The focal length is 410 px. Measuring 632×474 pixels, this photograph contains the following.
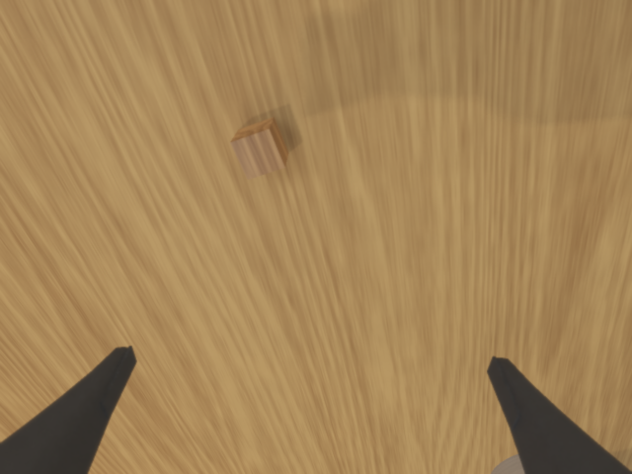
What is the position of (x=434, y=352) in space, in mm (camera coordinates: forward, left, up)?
(297, -87, -84)

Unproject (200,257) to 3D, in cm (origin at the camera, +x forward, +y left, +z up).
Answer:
(25.8, 7.3, -1.3)

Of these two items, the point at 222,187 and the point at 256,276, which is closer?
the point at 222,187

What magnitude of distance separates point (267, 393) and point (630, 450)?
32.2 cm

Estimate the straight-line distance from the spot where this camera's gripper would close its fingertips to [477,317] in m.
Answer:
0.192

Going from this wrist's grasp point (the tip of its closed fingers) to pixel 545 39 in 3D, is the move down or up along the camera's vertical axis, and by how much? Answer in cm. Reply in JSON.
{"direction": "up", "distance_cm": 12.8}

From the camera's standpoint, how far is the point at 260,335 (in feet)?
0.962

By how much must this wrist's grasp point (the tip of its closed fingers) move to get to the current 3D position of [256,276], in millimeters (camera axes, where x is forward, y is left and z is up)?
(141, 38, 12)

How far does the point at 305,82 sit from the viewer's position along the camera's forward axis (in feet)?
0.658

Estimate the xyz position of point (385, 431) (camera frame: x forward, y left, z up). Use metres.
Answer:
(0.350, -0.060, -0.167)

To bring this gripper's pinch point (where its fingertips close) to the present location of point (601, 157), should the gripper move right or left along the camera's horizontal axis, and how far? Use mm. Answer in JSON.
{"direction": "right", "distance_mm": 153}

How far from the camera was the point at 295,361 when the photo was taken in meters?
0.307

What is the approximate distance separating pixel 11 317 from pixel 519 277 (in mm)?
351

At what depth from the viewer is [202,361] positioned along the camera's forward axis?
31.0 centimetres

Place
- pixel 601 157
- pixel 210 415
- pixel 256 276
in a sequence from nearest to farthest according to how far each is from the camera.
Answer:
pixel 601 157 → pixel 256 276 → pixel 210 415

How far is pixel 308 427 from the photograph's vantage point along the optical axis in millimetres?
350

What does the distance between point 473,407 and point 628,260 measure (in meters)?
0.161

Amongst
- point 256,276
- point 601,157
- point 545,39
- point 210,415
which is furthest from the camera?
point 210,415

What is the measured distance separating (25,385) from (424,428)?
1.089 ft

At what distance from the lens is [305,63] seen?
19.6 centimetres

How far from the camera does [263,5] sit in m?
0.183

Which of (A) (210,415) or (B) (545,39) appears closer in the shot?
(B) (545,39)

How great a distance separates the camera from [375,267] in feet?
0.848

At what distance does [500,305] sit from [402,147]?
0.134 m

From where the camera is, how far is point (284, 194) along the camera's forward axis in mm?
233

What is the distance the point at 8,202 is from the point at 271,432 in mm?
264

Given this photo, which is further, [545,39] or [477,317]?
[477,317]
